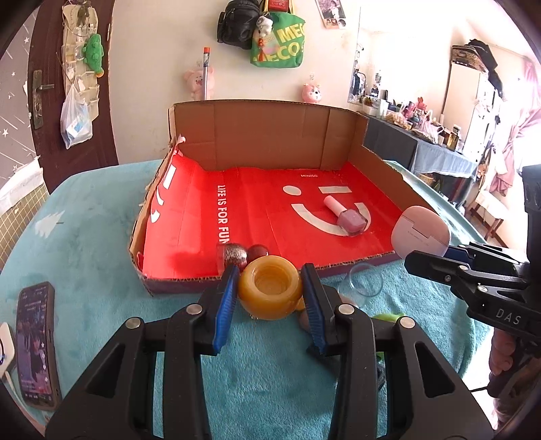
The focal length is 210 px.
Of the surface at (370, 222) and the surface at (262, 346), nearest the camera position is the surface at (262, 346).
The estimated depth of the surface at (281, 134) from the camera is 36.6 cm.
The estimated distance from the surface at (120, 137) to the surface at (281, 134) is 141.1 cm.
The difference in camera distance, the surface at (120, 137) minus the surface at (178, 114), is 85.0 cm.
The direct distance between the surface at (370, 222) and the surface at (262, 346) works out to 24.7 cm.
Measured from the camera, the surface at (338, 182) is 39.9 cm away.
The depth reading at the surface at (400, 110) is 123.8 cm.
